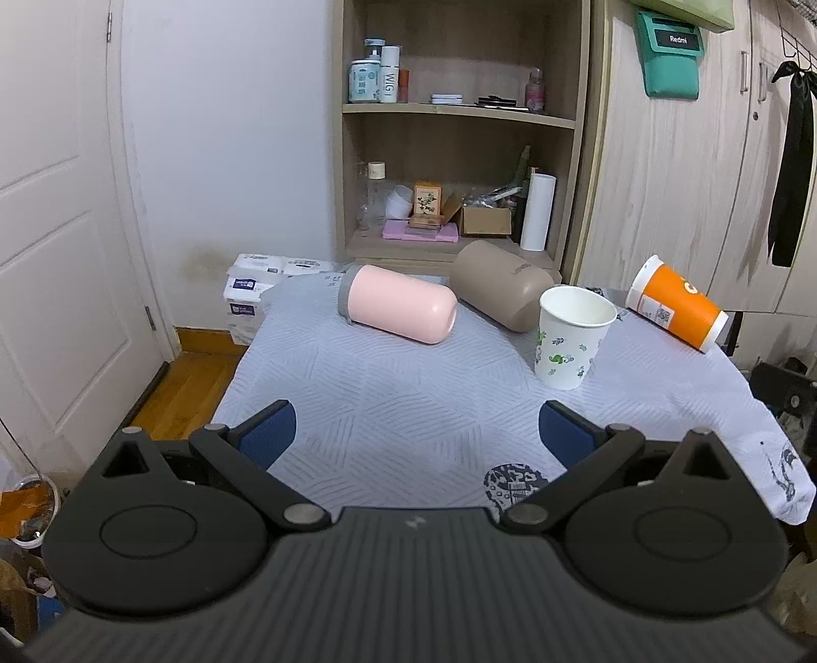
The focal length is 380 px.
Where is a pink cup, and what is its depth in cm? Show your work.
Pixel: (378, 298)
Edge pixels: (340, 287), (454, 320)
Size in the image = sqrt((454 - 340)^2 + (320 - 287)^2) = 119 px
True size: about 12.2 cm
Distance from the camera = focal length * true size / size in the image = 380 * 12.2 / 119 = 39.0 cm
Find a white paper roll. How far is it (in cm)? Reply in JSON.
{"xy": [543, 185], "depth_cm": 77.2}
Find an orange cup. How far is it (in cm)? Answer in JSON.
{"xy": [659, 296], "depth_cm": 41.4}
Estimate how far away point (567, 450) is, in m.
0.12
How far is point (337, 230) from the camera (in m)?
0.80
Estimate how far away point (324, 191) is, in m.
1.10
